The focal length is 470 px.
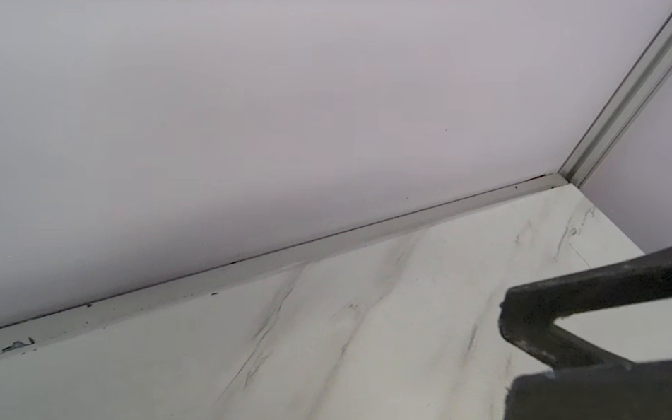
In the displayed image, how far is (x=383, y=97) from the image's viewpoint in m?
0.38

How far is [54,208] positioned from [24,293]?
0.07 metres

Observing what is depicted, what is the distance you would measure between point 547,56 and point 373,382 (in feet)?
1.09

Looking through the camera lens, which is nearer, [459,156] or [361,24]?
[361,24]

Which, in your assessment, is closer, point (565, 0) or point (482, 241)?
point (565, 0)

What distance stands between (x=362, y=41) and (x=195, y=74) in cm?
11.4

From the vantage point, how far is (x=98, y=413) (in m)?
0.28

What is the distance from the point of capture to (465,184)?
1.799 ft

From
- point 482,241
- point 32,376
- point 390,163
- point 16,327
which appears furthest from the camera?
point 482,241

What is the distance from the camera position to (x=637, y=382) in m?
0.09

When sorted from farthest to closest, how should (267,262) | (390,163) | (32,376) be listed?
1. (390,163)
2. (267,262)
3. (32,376)

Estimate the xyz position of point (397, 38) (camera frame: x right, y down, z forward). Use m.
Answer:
(0.043, -0.110, 0.343)

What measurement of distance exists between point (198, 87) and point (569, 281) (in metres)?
0.23

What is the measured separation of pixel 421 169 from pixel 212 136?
0.23 metres

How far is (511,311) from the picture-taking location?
5.51 inches

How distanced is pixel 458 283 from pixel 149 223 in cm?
27.0

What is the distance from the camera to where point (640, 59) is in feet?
1.89

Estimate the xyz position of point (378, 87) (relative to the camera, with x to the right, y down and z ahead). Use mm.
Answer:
(32, -84, 365)

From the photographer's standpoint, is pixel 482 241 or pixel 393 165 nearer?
pixel 393 165

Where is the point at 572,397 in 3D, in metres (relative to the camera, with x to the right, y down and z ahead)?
(0.049, 0.037, 0.095)

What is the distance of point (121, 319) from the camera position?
32.4 cm

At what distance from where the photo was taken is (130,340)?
0.31 meters

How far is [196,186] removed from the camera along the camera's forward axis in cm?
33.2
